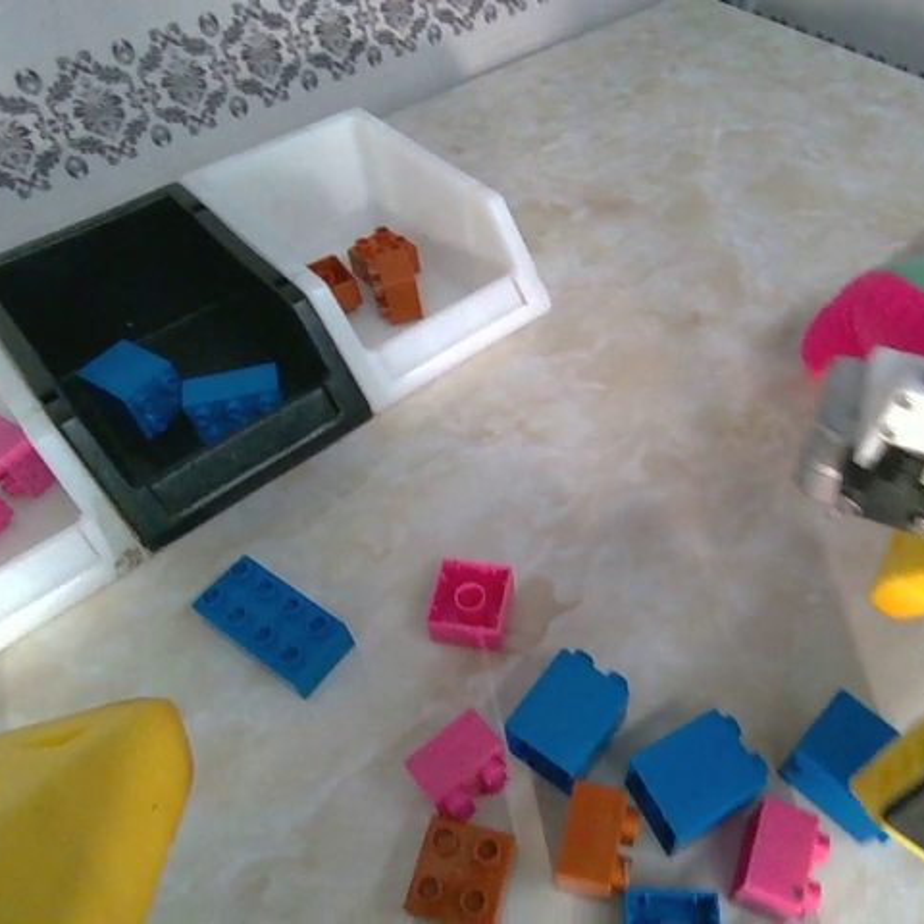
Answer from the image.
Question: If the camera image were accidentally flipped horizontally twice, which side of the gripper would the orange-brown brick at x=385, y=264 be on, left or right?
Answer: Left.

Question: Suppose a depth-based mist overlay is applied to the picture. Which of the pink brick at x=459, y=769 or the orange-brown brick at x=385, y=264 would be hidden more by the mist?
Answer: The orange-brown brick.

